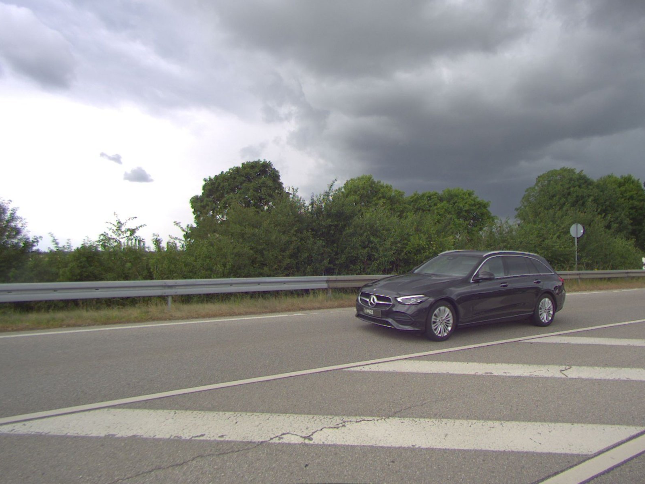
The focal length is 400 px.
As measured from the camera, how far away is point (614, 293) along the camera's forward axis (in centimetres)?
1310

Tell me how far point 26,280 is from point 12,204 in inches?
98.0

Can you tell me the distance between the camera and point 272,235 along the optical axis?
38.4ft

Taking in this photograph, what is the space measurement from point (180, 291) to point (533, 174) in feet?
199

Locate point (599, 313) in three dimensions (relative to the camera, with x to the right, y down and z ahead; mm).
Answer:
(6480, 1595, 9043)

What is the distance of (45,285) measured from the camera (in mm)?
7517

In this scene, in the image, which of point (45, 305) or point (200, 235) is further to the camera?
point (200, 235)

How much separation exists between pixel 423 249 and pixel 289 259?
5.26 m

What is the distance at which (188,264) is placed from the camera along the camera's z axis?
10.8 metres

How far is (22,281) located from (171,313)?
8.45 feet

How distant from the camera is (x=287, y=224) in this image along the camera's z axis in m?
12.0

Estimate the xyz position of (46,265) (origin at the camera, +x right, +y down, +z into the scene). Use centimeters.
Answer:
(-617, 51, 911)

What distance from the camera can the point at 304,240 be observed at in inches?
482

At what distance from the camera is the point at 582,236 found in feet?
62.5

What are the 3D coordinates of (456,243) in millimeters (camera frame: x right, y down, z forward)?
(5359, 42, 15708)

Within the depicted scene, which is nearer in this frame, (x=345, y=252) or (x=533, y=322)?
(x=533, y=322)

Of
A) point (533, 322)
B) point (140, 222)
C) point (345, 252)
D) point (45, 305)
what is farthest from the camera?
point (345, 252)

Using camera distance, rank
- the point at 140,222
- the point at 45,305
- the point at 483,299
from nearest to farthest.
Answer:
the point at 483,299, the point at 45,305, the point at 140,222

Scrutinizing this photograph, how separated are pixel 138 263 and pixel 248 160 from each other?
25.2 meters

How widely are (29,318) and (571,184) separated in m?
47.9

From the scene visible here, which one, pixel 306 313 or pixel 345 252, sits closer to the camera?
pixel 306 313

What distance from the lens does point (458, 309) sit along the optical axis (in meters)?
6.91

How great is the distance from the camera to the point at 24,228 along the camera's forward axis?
9411 millimetres
